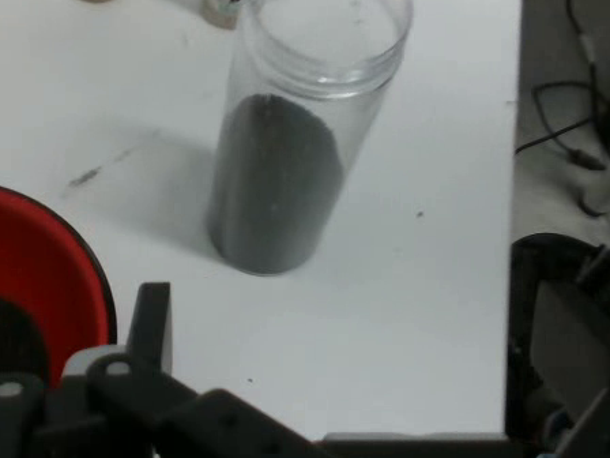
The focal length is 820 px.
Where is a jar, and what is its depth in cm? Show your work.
Location: (324, 19)
Opposite edges: (229, 78), (365, 135)
Span in pixels = √((365 − 229)² + (135 − 78)²) = 147 px
Actual span ≈ 6.0 cm
Depth = focal length × actual span ÷ span in pixels = 820 × 6.0 ÷ 147 = 33.5 cm
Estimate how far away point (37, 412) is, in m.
0.13
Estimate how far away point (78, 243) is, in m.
0.38
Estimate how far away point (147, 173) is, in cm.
46.4
